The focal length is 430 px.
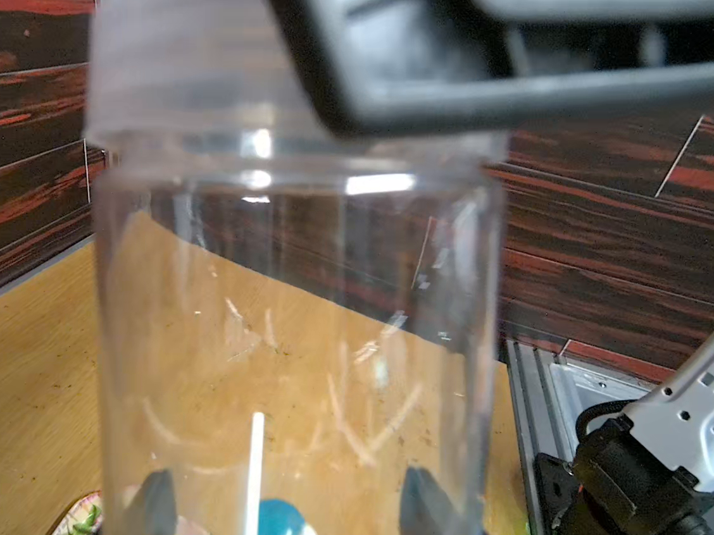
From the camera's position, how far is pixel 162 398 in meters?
0.057

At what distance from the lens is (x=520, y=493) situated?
1.663 feet

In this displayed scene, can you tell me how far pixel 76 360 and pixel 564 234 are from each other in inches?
25.57

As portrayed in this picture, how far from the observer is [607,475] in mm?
390

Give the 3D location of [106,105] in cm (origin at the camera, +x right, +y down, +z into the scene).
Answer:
(-3.7, -2.2, 5.7)

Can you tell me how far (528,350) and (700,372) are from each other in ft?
1.176

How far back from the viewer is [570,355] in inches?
28.10

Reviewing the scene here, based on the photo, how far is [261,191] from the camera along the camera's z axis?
57 mm

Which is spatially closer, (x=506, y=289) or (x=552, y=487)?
(x=552, y=487)

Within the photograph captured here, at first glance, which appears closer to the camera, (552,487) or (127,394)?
(127,394)

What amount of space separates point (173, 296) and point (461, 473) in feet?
0.307

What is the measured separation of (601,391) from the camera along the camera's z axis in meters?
0.674

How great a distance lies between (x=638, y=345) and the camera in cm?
69.1

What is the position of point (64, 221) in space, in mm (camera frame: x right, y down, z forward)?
(-485, -72, 628)

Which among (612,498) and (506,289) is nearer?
(612,498)

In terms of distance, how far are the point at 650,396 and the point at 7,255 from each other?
748mm

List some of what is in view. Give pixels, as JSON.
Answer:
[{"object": "translucent white lid", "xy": [183, 56]}, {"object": "clear jar", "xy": [294, 292]}]

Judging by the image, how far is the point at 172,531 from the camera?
0.189 feet
